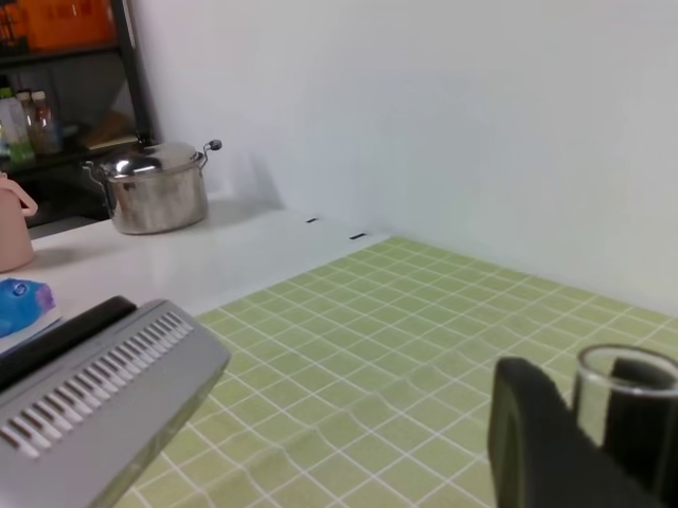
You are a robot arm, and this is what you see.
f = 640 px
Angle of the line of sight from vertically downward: 70 deg
